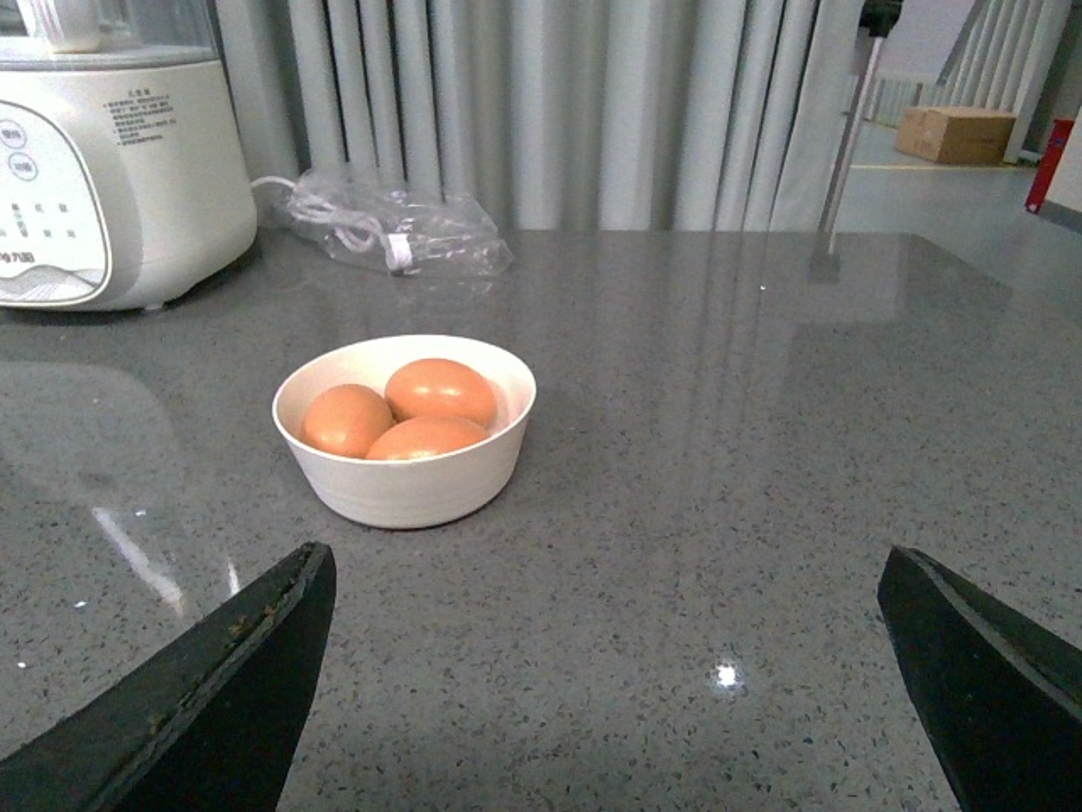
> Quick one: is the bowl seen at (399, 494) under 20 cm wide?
Yes.
